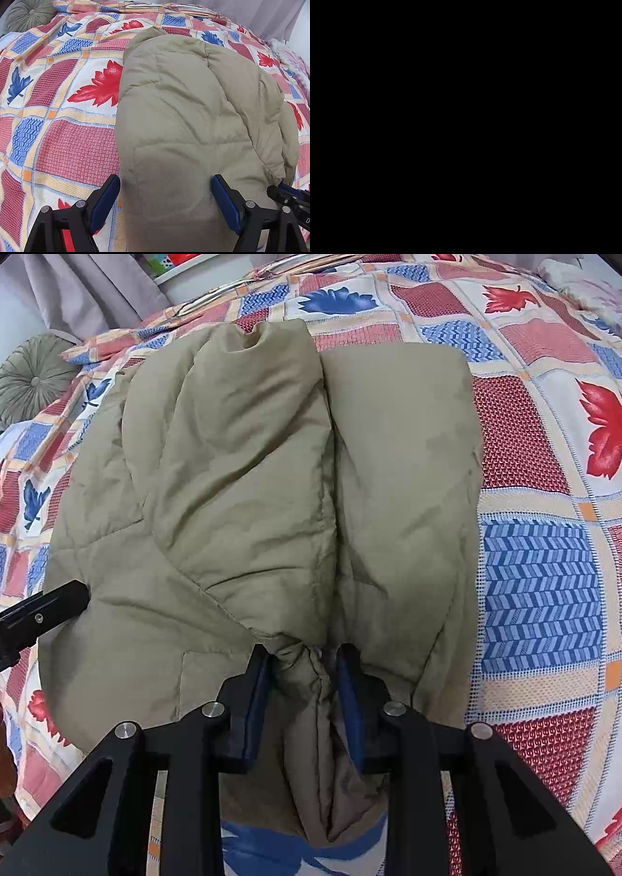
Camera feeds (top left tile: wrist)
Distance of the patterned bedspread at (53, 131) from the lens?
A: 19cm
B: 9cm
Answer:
A
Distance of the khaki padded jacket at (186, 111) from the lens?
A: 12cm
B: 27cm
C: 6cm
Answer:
A
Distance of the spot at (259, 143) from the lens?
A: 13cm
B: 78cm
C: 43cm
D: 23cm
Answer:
A
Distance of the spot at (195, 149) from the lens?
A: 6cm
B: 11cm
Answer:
B
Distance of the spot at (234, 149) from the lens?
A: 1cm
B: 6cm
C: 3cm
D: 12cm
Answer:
D
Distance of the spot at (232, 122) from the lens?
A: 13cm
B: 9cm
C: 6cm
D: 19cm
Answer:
A
